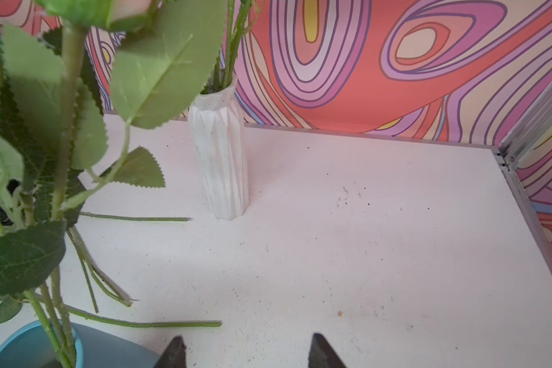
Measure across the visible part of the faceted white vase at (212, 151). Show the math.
Physical span: about 7.2 cm
Opposite edges: (196, 155), (243, 146)
Span in the image = sqrt((243 - 196)^2 + (155 - 146)^2) = 48 px
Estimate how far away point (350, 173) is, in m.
0.564
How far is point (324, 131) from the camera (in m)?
0.664
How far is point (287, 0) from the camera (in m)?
0.511
